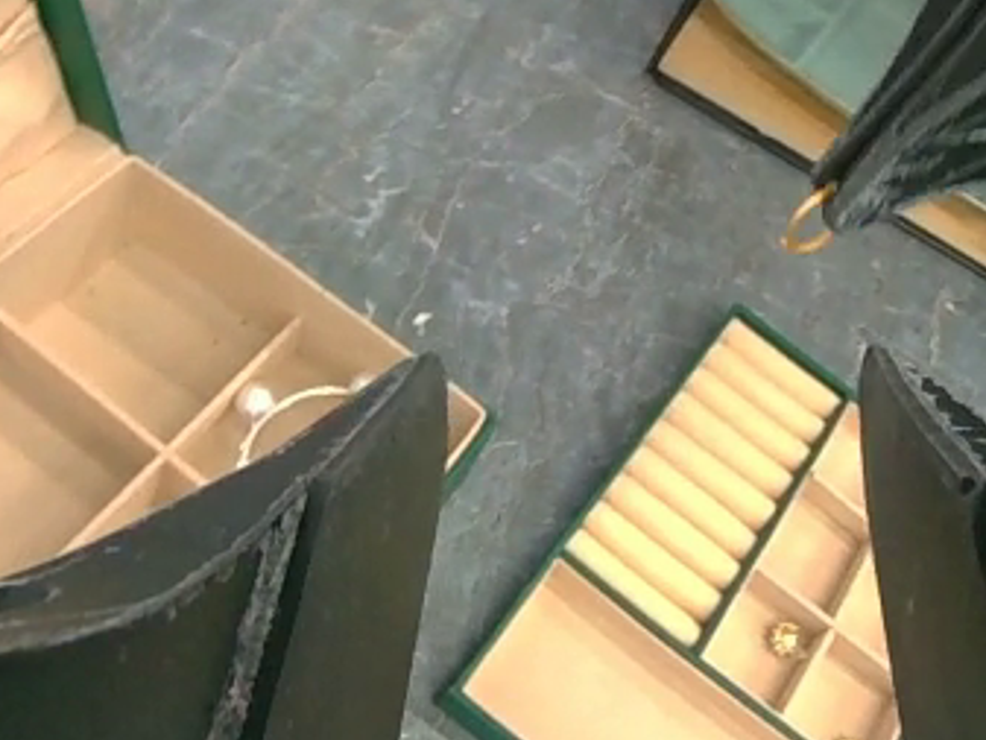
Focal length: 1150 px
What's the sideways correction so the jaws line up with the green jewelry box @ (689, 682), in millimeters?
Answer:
Right 12 millimeters.
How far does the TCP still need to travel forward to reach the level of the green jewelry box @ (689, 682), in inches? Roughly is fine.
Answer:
3 inches.
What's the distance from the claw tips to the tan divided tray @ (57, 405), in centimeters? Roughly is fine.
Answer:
35 centimeters.
